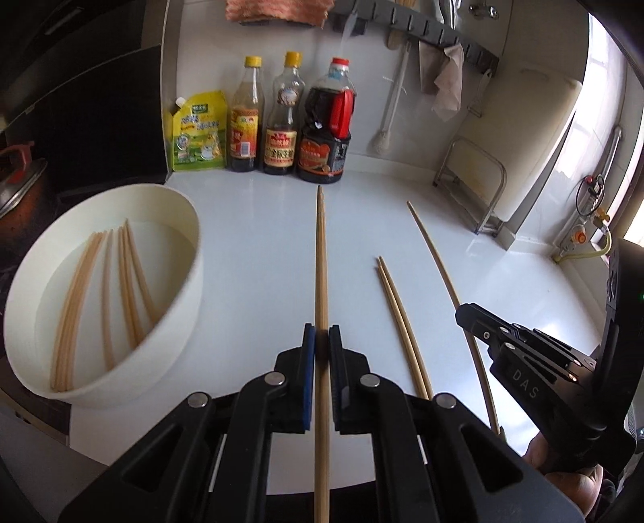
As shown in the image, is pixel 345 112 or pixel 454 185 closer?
pixel 345 112

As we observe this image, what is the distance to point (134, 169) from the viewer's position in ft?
1.276

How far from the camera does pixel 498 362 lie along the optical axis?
0.103 meters

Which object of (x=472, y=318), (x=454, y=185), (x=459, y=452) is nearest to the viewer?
(x=459, y=452)

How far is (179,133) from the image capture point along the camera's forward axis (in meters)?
0.407

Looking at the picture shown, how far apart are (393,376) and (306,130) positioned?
17.17 inches

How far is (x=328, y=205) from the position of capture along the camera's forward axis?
0.430 m

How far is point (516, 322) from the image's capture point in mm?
315

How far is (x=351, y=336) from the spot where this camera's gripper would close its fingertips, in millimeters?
139

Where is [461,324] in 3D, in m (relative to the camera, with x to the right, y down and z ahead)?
(0.109, 0.042, 0.166)

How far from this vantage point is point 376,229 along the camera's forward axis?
0.405 m

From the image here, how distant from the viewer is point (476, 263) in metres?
0.399

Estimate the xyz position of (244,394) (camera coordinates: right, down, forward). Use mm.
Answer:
(-24, 39, 67)

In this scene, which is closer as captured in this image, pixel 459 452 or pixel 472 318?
pixel 459 452

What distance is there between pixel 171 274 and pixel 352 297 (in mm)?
217

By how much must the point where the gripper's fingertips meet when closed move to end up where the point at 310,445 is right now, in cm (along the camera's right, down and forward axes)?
(-1.0, 11.8, 4.4)

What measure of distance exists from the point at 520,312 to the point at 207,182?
25.23 inches

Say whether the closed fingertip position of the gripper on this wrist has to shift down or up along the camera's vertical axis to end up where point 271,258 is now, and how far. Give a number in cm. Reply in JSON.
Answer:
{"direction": "up", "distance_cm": 5.0}

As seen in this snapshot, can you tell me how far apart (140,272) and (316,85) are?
1.379 ft

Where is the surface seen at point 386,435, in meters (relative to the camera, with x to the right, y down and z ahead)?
(0.017, 0.043, 0.052)

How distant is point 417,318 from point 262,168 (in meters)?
0.431

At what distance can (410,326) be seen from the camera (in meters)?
0.275

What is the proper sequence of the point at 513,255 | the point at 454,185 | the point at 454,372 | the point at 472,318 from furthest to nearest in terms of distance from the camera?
the point at 454,185, the point at 513,255, the point at 454,372, the point at 472,318

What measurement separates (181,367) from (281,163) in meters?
0.410

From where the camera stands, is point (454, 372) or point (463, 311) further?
point (454, 372)

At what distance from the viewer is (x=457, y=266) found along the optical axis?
37.9 centimetres

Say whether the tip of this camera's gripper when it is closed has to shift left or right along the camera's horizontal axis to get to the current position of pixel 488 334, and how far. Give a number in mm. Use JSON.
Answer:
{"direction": "right", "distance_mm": 114}
